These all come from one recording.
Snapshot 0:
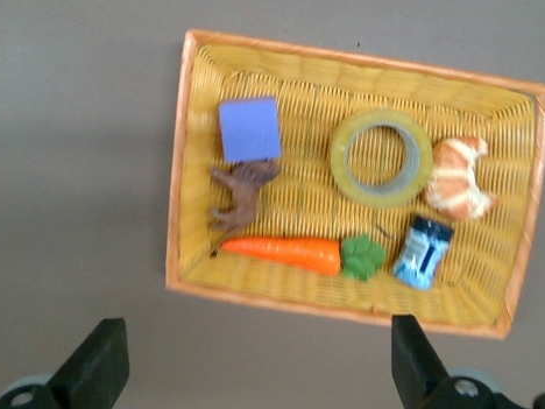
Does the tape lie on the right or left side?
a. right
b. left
a
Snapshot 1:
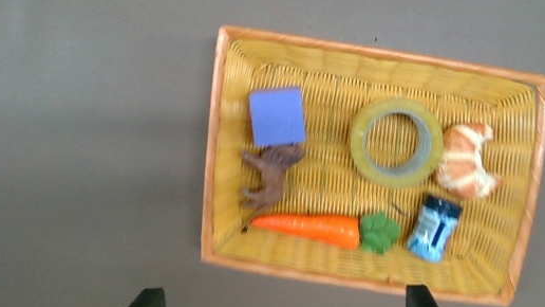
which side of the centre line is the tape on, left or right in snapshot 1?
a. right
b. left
a
